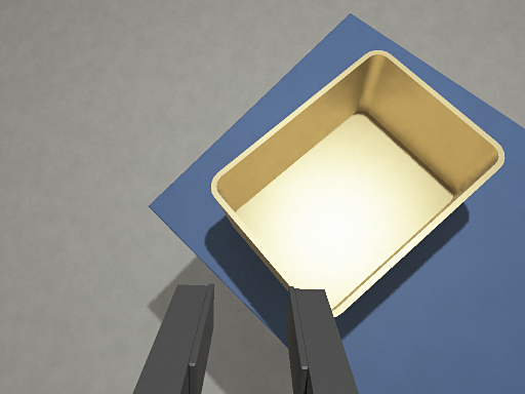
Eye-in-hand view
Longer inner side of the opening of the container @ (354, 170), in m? around 0.297 m
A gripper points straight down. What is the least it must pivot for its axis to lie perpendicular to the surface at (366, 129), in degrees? around 0 deg
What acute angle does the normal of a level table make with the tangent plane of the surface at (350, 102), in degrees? around 0 deg
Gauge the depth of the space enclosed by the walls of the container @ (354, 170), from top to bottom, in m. around 0.152 m
